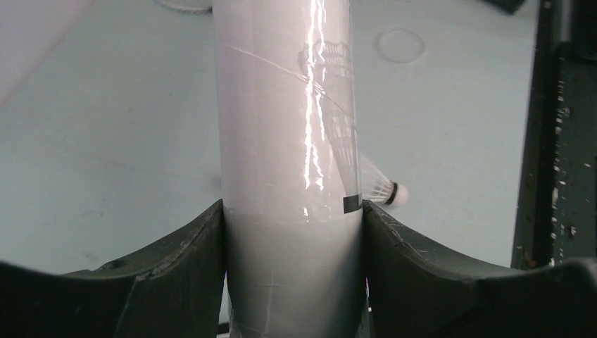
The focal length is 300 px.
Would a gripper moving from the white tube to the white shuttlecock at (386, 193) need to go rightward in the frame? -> Yes.
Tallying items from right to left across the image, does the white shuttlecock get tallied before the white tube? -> Yes.
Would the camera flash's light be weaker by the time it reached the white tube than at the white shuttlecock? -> No.
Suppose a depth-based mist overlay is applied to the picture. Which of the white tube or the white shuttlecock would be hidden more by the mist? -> The white shuttlecock.
